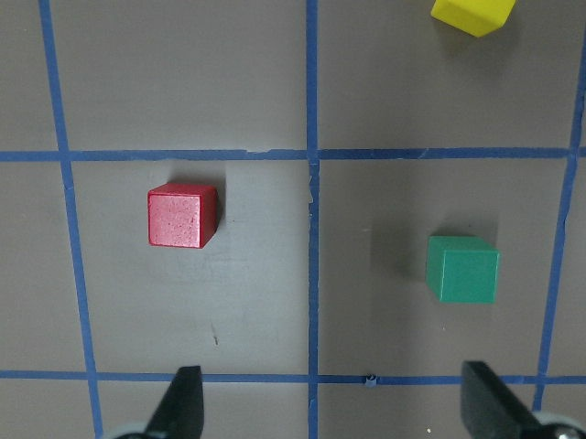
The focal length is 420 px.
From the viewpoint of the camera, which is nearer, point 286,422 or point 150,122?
point 150,122

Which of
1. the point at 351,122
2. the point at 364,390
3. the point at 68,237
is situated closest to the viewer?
the point at 351,122

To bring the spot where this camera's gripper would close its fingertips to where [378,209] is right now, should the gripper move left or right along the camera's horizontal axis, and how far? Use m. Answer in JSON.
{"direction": "right", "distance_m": 0.068}

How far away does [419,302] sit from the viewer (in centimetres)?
43.1

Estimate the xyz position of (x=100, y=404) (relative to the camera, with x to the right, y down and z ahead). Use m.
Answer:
(-0.216, 0.204, 0.469)

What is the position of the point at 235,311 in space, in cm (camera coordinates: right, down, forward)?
(-6.2, 9.3, 43.9)

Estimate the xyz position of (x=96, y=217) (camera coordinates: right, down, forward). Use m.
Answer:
(-0.197, -0.004, 0.421)

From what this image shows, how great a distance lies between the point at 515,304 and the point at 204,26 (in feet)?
1.31

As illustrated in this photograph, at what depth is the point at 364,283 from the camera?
42.8 cm

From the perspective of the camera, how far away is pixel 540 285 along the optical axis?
42.3cm

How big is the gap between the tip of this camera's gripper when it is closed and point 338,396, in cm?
32.7

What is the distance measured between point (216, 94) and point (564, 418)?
496 mm

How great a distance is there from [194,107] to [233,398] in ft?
1.01

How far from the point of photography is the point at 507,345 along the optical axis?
43.9 cm

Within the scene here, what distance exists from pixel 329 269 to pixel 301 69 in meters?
0.19

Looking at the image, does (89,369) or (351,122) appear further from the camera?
(89,369)

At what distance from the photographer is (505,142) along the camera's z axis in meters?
0.39

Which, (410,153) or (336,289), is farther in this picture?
(336,289)

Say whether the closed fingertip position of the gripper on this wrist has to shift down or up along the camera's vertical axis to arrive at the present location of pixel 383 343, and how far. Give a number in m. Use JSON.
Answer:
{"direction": "down", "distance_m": 0.070}

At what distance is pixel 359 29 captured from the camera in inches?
14.75

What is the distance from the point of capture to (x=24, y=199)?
1.374 ft

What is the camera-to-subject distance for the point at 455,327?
0.44 meters

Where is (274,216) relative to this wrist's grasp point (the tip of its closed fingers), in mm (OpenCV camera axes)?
(-33, -62, 255)

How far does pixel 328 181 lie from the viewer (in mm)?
406

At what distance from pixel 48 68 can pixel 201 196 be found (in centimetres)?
19.1

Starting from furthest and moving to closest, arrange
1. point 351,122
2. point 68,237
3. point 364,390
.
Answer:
point 364,390 > point 68,237 > point 351,122

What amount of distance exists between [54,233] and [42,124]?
0.11m
